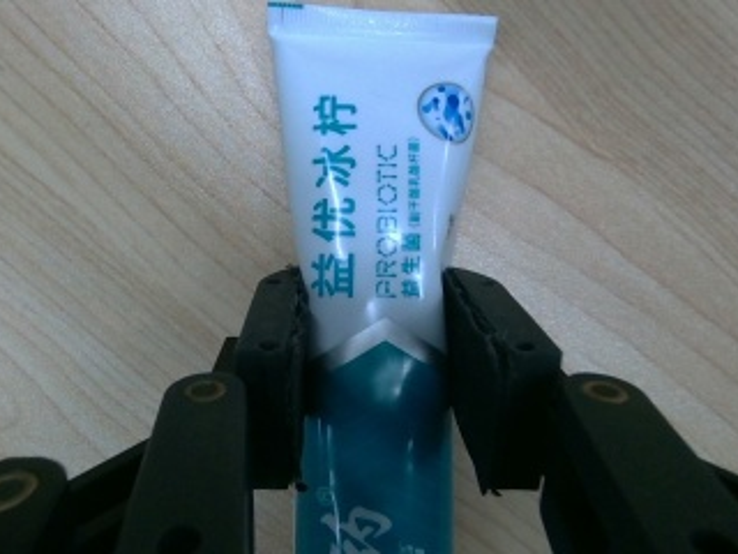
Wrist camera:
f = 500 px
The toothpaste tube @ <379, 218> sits 84 mm from the camera.
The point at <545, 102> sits 113 mm from the camera.
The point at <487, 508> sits 116 mm from the camera.
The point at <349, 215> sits 84 mm from the camera.
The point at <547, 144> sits 113 mm from the camera.
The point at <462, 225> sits 113 mm from the camera.
